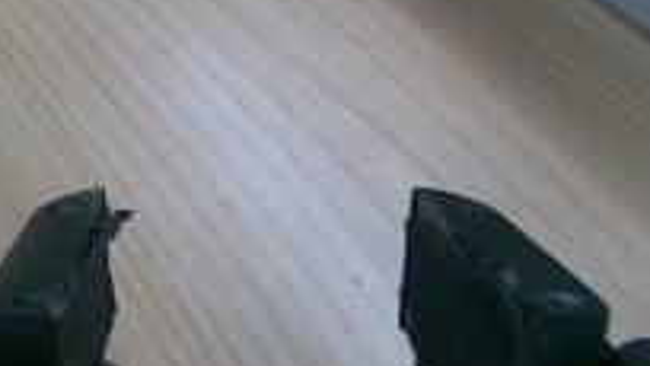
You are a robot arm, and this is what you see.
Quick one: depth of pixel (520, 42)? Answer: Roughly 20.0 cm from the viewpoint.
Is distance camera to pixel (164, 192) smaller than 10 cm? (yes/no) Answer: no
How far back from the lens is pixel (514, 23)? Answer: It's 20.2 cm away.
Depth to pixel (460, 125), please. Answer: Maybe 19.0 cm.
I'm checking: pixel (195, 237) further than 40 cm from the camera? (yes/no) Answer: no
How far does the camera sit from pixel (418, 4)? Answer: 20.5 cm or so.
